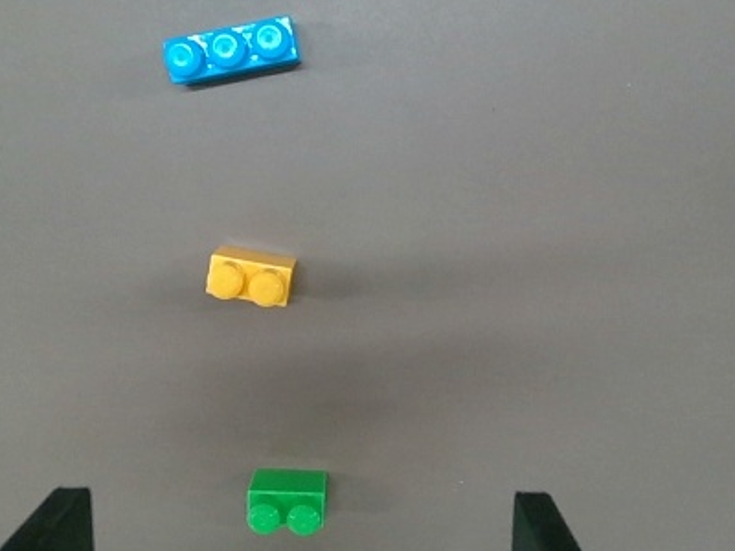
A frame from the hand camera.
Looking at this photo, which direction (right or left) should the gripper shift to line up with the blue brick @ column 258, row 46?

left

If the robot moves its gripper to the left, does the gripper head away from the yellow block @ column 241, row 274? (yes/no)

no

Does the yellow block @ column 241, row 274 need to move down or up in the image so that it reaches the blue brick @ column 258, row 46?

up

